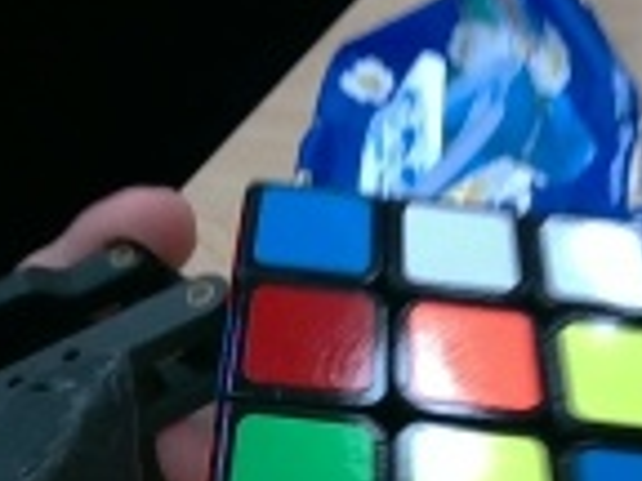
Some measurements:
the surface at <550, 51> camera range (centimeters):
34.6
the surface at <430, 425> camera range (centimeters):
10.4
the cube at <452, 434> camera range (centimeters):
10.3
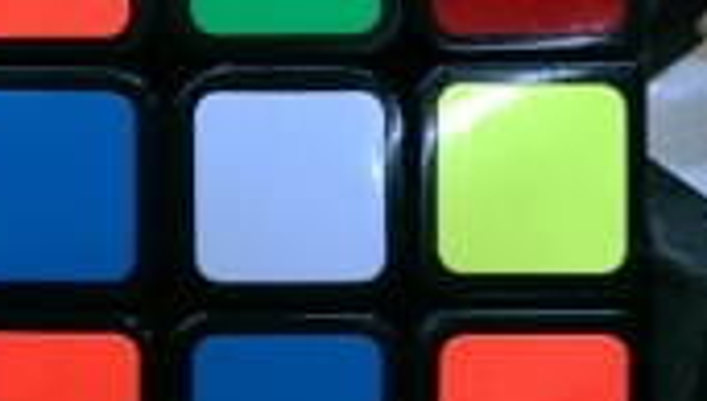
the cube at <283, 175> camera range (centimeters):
7.6
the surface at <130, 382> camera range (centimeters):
7.5
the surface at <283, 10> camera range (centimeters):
7.6
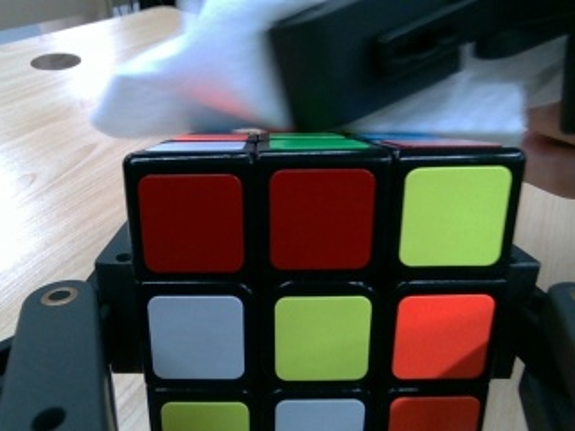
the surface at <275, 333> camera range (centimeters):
7.0
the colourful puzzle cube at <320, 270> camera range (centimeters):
6.7
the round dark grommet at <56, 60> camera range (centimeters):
39.1
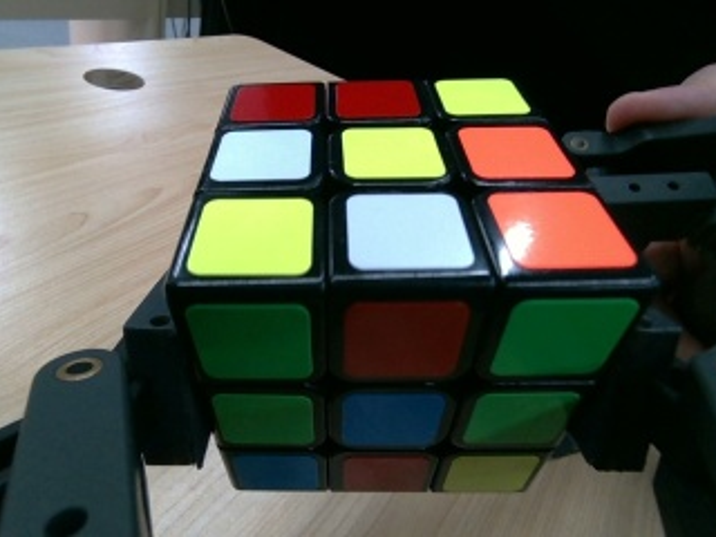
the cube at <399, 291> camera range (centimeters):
6.2
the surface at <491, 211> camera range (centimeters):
7.1
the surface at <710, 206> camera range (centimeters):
14.3
